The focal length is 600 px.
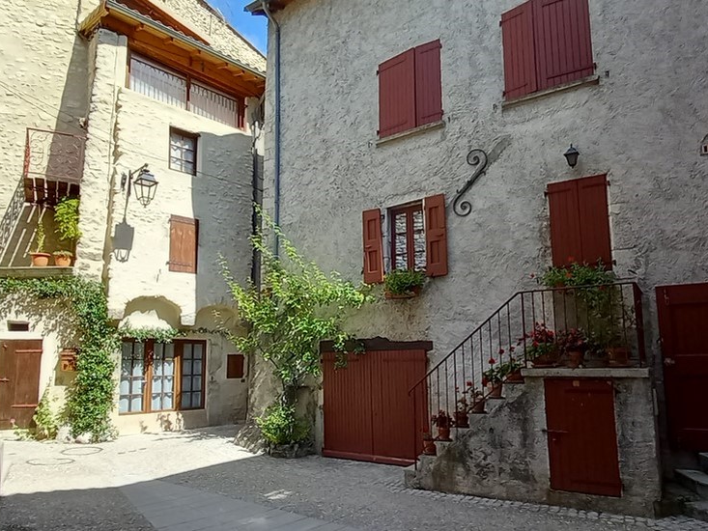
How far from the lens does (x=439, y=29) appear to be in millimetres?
9142

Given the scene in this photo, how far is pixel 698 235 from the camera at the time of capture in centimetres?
667

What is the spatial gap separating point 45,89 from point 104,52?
1.84m

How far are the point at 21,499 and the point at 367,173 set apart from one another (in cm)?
633

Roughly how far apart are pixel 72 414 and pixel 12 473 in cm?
294

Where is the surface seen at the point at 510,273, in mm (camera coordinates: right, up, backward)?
(2057, -108, -7885)

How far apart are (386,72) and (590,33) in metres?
3.11

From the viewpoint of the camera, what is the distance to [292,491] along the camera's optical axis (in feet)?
22.6

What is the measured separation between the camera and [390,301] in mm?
8945

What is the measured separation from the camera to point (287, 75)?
11103 mm

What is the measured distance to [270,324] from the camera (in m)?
9.44

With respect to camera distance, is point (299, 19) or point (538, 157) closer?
point (538, 157)

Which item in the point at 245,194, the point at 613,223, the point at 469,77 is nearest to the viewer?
the point at 613,223

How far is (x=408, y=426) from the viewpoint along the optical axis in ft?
27.5

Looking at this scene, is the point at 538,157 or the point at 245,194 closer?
the point at 538,157

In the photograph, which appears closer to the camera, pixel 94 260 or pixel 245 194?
pixel 94 260

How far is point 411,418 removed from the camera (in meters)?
8.37

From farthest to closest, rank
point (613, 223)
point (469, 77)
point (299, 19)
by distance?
point (299, 19) → point (469, 77) → point (613, 223)

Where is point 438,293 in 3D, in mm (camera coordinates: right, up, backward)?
(1201, -390, -8469)

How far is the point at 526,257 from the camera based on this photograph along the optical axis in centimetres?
778

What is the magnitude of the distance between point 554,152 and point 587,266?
1.65 meters

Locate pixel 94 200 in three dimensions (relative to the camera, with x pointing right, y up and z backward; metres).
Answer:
(-5.00, 1.25, -11.43)

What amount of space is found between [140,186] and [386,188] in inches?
206
